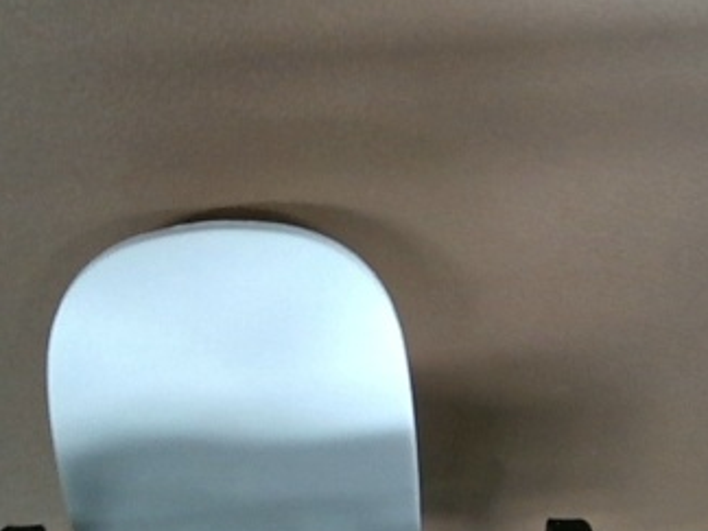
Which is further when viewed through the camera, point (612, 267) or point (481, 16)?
point (612, 267)

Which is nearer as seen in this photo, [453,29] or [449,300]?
[453,29]

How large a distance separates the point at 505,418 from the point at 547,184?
0.047 metres

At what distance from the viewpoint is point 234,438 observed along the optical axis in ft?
0.453

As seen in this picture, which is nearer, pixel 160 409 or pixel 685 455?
pixel 160 409

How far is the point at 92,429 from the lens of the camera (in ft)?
0.452

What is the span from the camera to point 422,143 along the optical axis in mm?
130

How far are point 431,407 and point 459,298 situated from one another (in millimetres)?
24

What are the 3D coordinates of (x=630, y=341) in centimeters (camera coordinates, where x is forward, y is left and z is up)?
(14.8, -4.8, -1.3)

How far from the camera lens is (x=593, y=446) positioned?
0.160 meters

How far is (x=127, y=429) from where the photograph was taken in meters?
0.138

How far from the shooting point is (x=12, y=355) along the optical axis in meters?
0.148

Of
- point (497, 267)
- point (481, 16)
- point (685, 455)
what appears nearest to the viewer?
point (481, 16)

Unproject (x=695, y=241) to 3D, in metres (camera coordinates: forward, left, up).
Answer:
(0.138, -0.056, 0.004)

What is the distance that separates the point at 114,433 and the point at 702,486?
0.110 meters

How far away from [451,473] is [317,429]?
0.122 ft

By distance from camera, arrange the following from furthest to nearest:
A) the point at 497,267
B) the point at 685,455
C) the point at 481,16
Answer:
the point at 685,455
the point at 497,267
the point at 481,16

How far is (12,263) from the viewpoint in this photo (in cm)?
13.9

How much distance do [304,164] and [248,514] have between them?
6.0 centimetres

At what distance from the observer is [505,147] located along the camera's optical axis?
0.130 m

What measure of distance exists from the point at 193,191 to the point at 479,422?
6.7cm

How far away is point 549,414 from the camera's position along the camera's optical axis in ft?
0.511

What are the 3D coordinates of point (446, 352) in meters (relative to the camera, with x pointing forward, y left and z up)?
(0.149, -0.016, -0.015)
